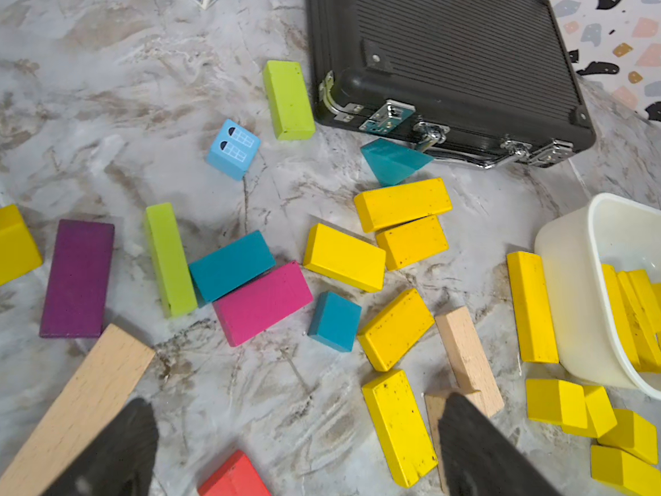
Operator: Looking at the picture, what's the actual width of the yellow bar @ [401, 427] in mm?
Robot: 33 mm
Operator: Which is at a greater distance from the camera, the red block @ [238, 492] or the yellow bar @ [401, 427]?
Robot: The yellow bar
